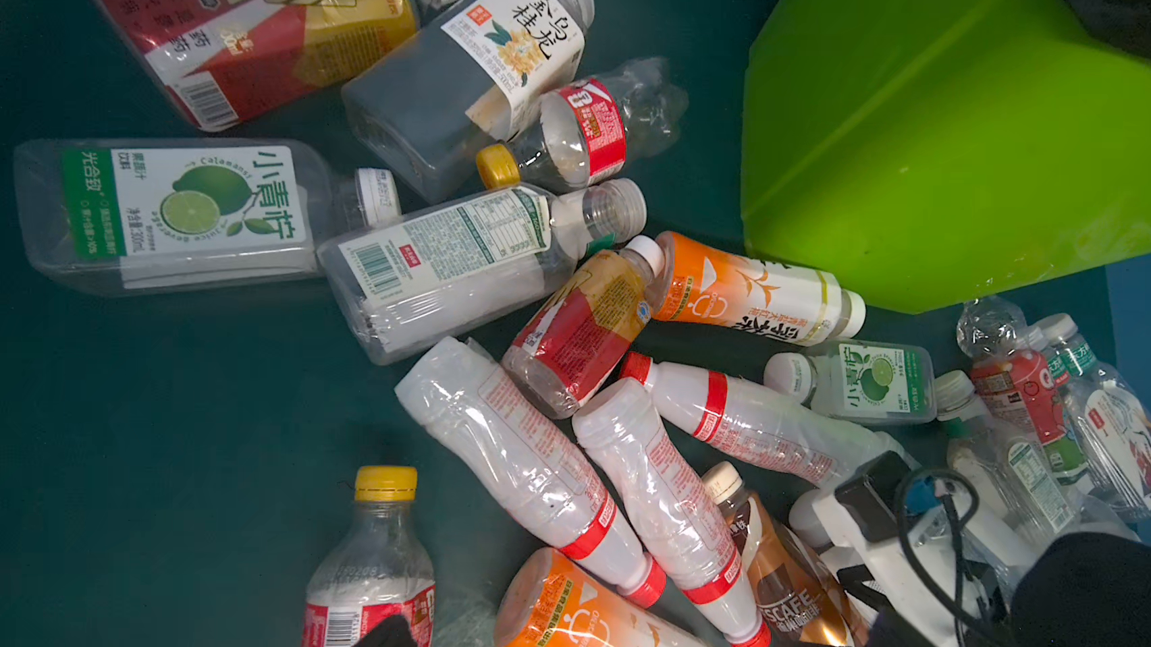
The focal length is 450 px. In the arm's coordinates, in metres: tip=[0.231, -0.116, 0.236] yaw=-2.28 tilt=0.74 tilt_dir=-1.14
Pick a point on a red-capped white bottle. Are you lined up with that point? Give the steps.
Red-capped white bottle: at (677, 521)
Spot straight below the gripper: (521, 525)
Gap right in the picture ≈ 0.093 m
Gap up in the picture ≈ -0.001 m
Picture right, in the arm's axes = (cos(yaw), sin(yaw)) = (cos(-2.28), sin(-2.28)) = (-0.651, -0.759)
Picture up, in the arm's axes = (-sin(yaw), cos(yaw)) = (0.759, -0.651)
Move = gap right * picture right + gap up * picture up = 0.093 * (-0.651, -0.759) + (-0.001) * (0.759, -0.651) = (-0.061, -0.070) m
New position = tip + move = (0.231, -0.116) + (-0.061, -0.070) = (0.170, -0.186) m
Length of the move = sqrt((-0.061)^2 + (-0.070)^2) = 0.093 m
Lined up (within 0.02 m)? 0.093 >= 0.02, so no
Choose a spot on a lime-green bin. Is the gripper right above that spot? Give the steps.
Lime-green bin: at (969, 155)
Spot straight below the gripper: (521, 525)
Gap right in the picture ≈ 0.211 m
Gap up in the picture ≈ 0.185 m
Picture right, in the arm's axes = (cos(yaw), sin(yaw)) = (cos(-2.28), sin(-2.28)) = (-0.651, -0.759)
Picture up, in the arm's axes = (-sin(yaw), cos(yaw)) = (0.759, -0.651)
Move = gap right * picture right + gap up * picture up = 0.211 * (-0.651, -0.759) + 0.185 * (0.759, -0.651) = (0.003, -0.281) m
New position = tip + move = (0.231, -0.116) + (0.003, -0.281) = (0.234, -0.397) m
Length of the move = sqrt(0.003^2 + (-0.281)^2) = 0.281 m
Lined up (within 0.02 m)? 0.281 >= 0.02, so no
